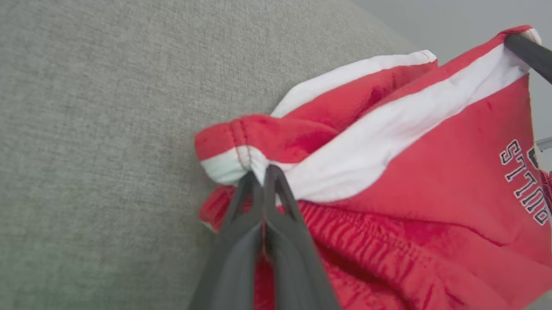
[request] Camera-to-spot at pixel (156, 280) range? Reply in plain English.
[reply] 99 millimeters.
[request] In terms of depth, which comes first from the camera: the spot at pixel (158, 104) or the spot at pixel (460, 167)? Reply in plain English.
[reply] It's the spot at pixel (158, 104).
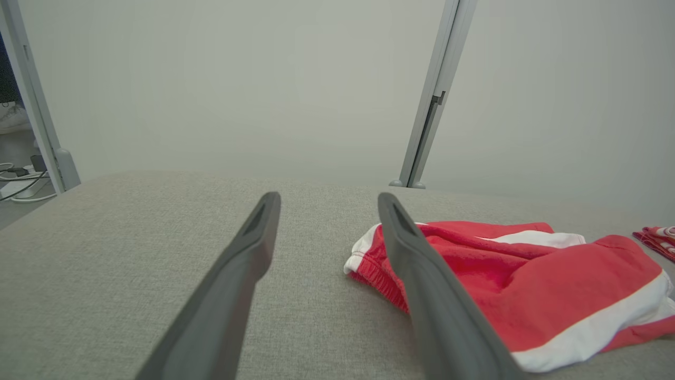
[request] Camera-to-spot at pixel (95, 132) range? Reply in plain English.
[reply] 690 millimeters.
[request] In terms of depth, which comes first from the camera: the spot at pixel (525, 275) or the spot at pixel (616, 36)? Reply in plain English.
[reply] It's the spot at pixel (525, 275).
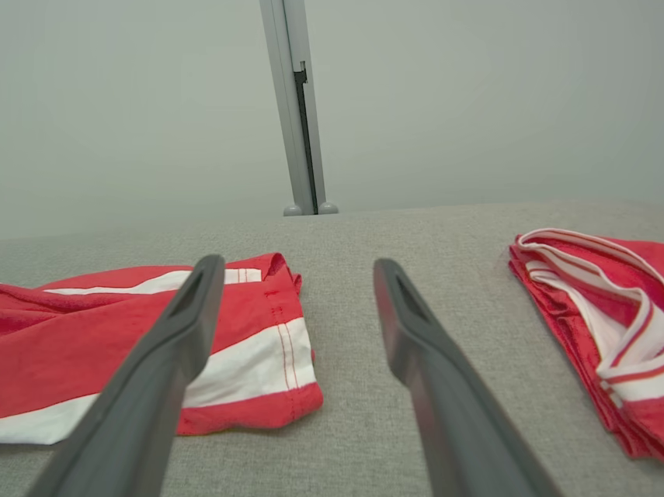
[request] Camera-to-spot at pixel (272, 181) range? Reply in plain English.
[reply] 729 millimeters.
[request] In terms of depth, which comes first from the camera: the spot at pixel (602, 267) or the spot at pixel (512, 224)? Reply in plain English.
[reply] It's the spot at pixel (602, 267).
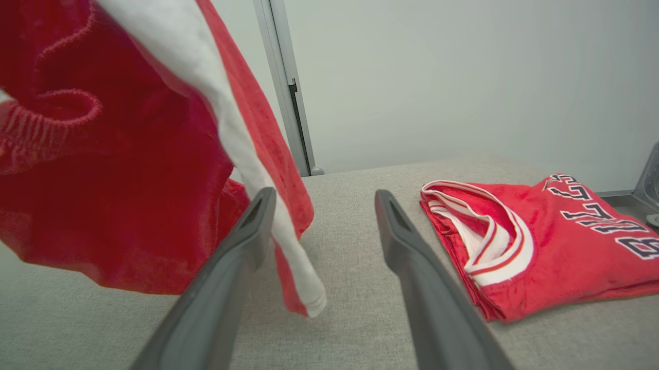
[request] Camera-to-spot at pixel (597, 90) range? Reply in plain English.
[reply] 596 millimeters.
[request] In terms of depth, which comes first from the camera: the spot at pixel (538, 71) or the spot at pixel (535, 341)? Reply in plain English.
[reply] It's the spot at pixel (535, 341).
